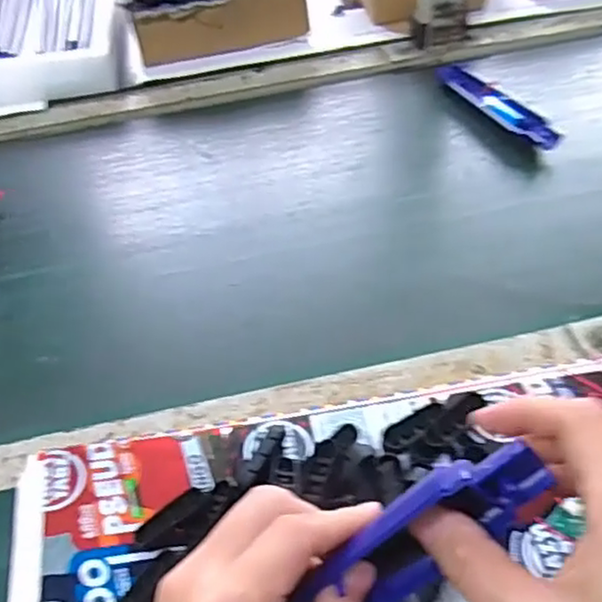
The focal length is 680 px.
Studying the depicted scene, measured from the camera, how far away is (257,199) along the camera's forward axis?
25.61 inches

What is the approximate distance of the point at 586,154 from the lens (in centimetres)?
68.5

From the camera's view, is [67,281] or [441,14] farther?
[441,14]

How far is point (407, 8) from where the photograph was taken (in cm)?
83.1

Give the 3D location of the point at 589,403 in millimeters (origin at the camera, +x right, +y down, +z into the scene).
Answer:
(104, 38, 251)

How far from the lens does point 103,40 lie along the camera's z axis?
2.642 feet

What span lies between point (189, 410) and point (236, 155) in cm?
32.2

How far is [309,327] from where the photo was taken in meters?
0.57

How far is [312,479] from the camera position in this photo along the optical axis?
1.283 feet

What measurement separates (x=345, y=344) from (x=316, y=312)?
3.7 centimetres

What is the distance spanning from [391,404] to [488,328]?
14.0 cm

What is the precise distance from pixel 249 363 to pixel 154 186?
0.750ft

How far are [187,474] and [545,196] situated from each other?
0.43 meters

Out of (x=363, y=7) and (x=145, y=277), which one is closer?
(x=145, y=277)

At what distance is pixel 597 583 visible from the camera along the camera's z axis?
21.3cm

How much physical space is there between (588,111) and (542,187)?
12.4 centimetres

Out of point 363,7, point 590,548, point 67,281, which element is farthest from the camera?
point 363,7

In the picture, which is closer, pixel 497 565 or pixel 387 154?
pixel 497 565

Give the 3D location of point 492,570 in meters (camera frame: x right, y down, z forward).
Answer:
(0.066, 0.093, 0.233)

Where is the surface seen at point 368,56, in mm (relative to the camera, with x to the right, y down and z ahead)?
(76, -280, 809)

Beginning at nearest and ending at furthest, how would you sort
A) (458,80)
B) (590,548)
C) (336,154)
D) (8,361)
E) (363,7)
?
(590,548) < (8,361) < (336,154) < (458,80) < (363,7)

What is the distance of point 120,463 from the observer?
42.3 centimetres

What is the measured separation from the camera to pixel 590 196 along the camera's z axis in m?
0.63
